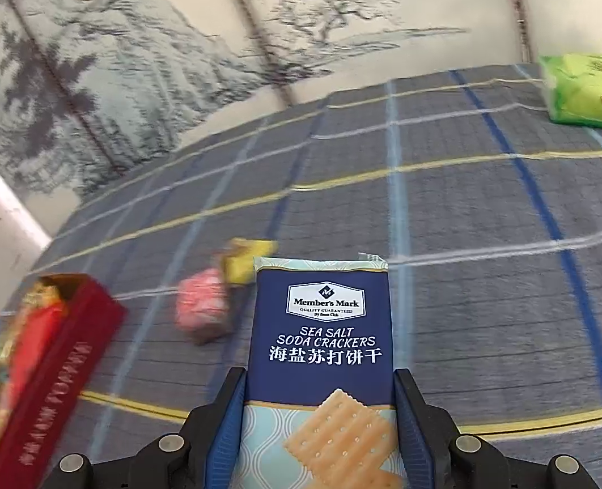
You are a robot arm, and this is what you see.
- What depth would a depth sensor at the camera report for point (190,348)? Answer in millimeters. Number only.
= 226
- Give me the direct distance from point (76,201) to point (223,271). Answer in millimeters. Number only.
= 947
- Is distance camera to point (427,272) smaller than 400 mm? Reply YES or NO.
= YES
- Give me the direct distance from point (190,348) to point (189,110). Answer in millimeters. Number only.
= 652
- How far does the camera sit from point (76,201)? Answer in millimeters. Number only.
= 921
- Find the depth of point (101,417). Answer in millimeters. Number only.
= 207
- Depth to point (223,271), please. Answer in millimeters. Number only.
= 245
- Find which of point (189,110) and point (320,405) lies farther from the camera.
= point (189,110)
